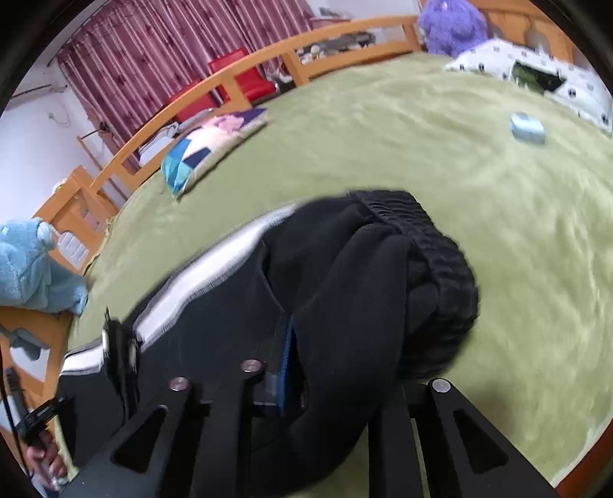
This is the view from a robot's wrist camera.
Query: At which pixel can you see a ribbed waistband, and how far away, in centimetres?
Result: [441, 261], 10.5 cm
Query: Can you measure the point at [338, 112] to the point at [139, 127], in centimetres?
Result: 223.4
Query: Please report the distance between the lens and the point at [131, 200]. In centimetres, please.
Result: 83.7
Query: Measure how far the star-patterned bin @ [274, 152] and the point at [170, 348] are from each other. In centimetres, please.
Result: not in frame
